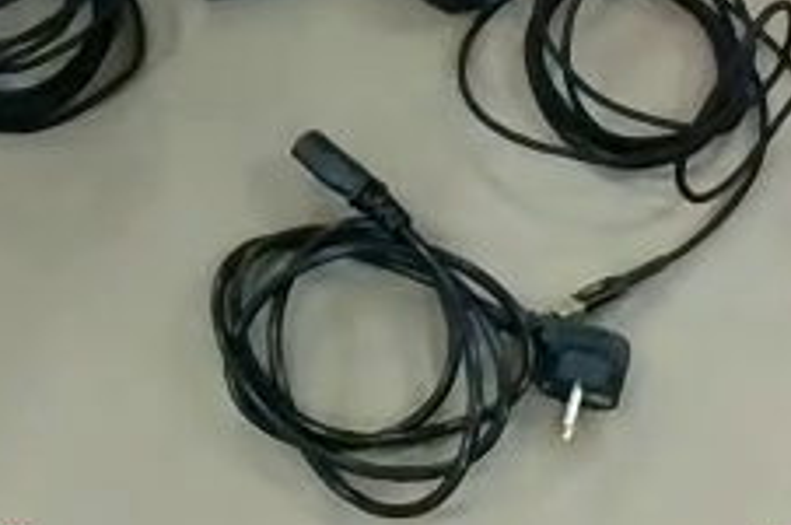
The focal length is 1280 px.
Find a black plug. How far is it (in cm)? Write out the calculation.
Location: (582, 365)
Opposite edges: (537, 378), (624, 378)
Apparent span = 624 - 537 = 87 px
True span ≈ 3.7 cm
Distance = focal length * true span / apparent span = 1280 * 3.7 / 87 = 54.4 cm
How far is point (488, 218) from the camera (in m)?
0.576
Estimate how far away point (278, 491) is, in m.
0.525
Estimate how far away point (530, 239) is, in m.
0.572
